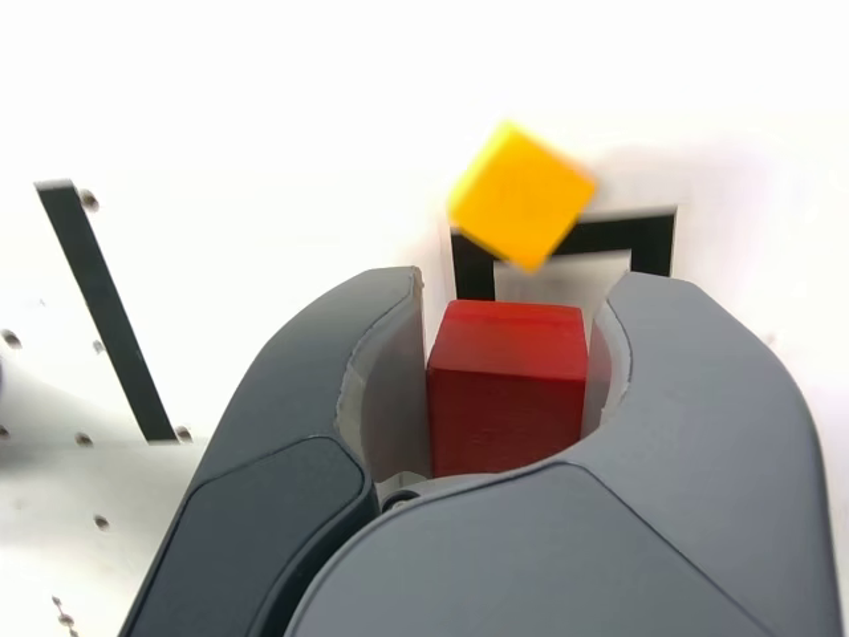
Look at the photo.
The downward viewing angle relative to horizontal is 65 deg.
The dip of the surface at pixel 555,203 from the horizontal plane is 1 deg.
